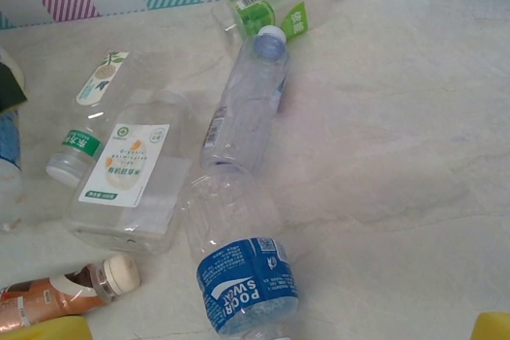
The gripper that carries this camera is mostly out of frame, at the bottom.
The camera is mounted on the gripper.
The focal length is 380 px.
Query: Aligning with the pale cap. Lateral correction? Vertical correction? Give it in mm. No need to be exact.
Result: left by 5 mm, up by 46 mm
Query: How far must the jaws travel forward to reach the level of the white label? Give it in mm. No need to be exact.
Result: roughly 234 mm
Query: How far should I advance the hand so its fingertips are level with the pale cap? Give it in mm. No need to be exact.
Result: roughly 371 mm
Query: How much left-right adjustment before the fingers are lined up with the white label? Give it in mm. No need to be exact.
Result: left by 129 mm
